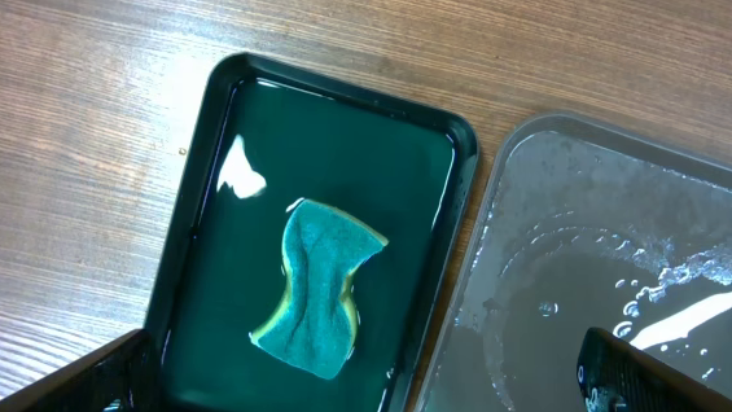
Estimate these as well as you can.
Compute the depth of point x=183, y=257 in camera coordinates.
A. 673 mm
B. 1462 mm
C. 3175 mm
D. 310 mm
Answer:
D. 310 mm
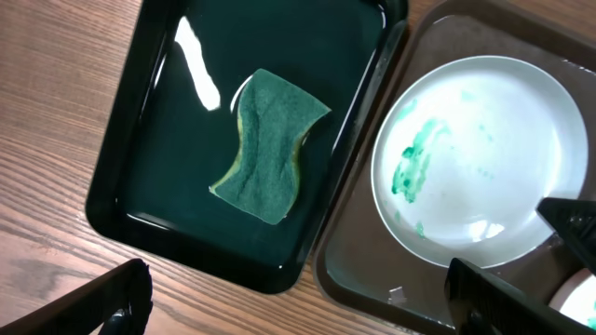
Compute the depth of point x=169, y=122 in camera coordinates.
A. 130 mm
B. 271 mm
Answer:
B. 271 mm
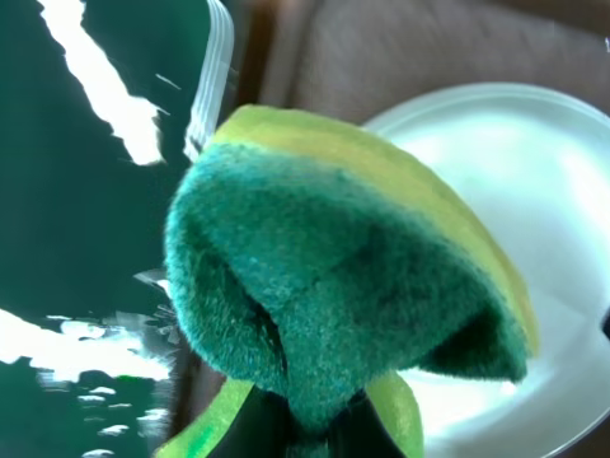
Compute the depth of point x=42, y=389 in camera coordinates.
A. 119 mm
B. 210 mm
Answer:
B. 210 mm
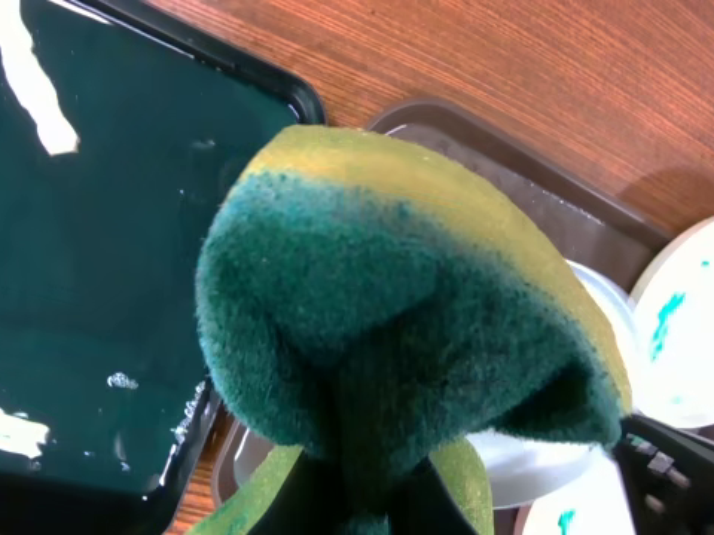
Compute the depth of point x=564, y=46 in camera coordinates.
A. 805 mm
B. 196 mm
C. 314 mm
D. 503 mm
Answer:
C. 314 mm
